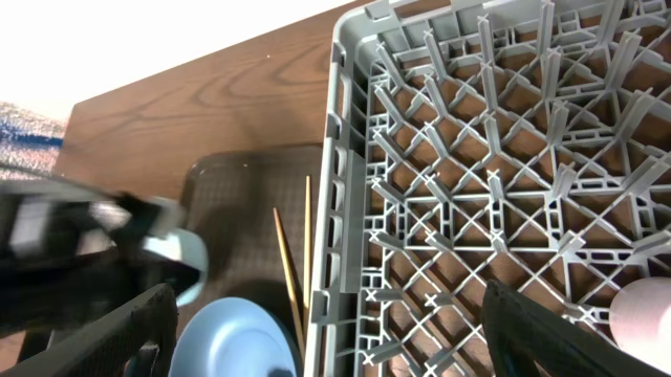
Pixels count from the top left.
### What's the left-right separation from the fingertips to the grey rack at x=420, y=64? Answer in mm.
right 112 mm

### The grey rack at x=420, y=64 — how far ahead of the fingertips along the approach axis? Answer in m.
about 0.395 m

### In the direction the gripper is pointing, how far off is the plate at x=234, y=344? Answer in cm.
about 25.4 cm

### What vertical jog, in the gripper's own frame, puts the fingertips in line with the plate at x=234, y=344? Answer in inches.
down 12.3 in

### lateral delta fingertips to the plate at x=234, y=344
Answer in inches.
left 5.3 in

